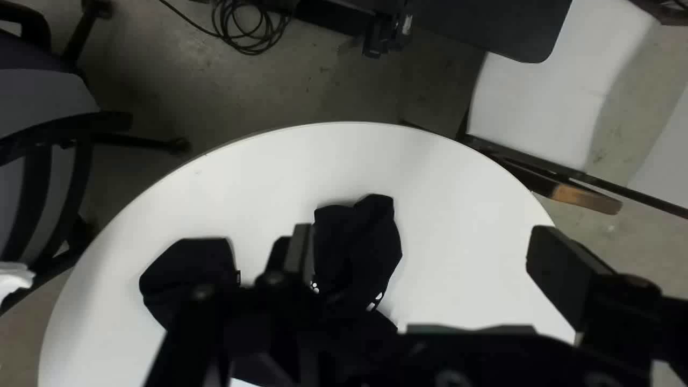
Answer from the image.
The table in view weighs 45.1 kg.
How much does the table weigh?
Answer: The table weighs 45.1 kg.
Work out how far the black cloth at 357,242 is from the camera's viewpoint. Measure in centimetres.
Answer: About 61.0 cm.
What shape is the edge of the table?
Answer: Curved and rounded
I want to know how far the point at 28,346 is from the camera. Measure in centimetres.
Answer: About 141.3 cm.
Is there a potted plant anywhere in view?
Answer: No, there isn't.
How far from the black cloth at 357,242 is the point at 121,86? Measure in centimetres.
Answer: About 112.9 cm.
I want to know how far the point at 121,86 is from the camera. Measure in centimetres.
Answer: About 131.6 cm.
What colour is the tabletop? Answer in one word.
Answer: White
